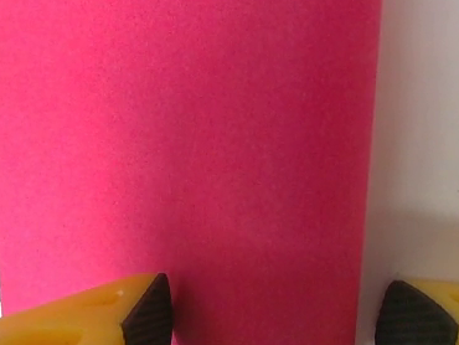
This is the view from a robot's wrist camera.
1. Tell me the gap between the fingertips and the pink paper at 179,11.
about 56mm
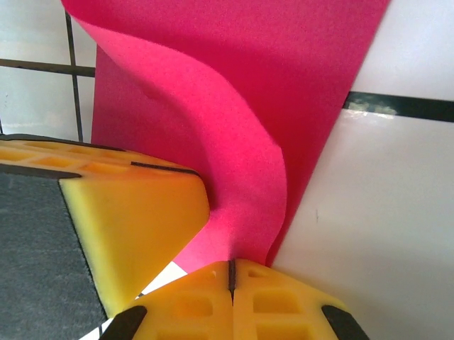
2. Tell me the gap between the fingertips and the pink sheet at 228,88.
about 60mm
